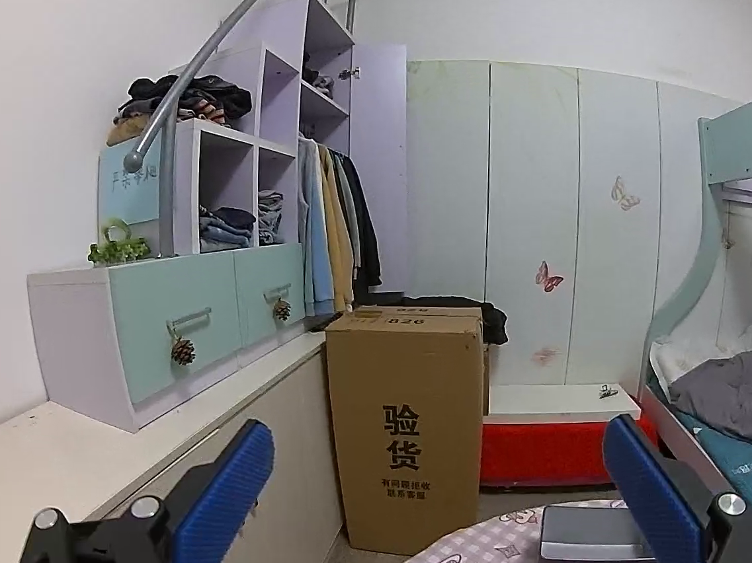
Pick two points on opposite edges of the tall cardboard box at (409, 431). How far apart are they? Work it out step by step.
Physical size ≈ 43.8 cm
Endpoints: (334, 431), (481, 431)
Apparent size = 481 - 334 = 147 px
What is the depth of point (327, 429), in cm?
118.2
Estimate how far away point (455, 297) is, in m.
1.79
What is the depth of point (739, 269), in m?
1.60
